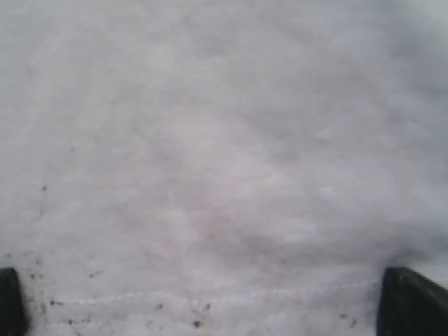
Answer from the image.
**Question:** Estimate the camera's range to the stitched hem at pixel column 198, row 312. Give it in cm. Round it. Don't use digits.
**Answer:** Twelve centimetres

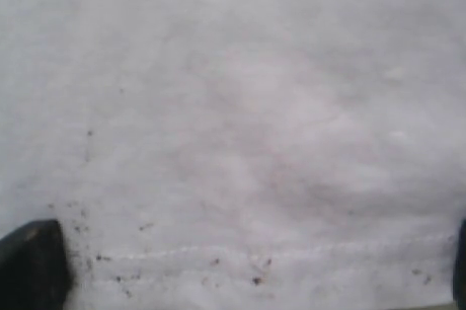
**Question:** Estimate the camera's range to the stitched hem at pixel column 259, row 262. Give it in cm. Round it. Don't use digits.
**Answer:** Twelve centimetres

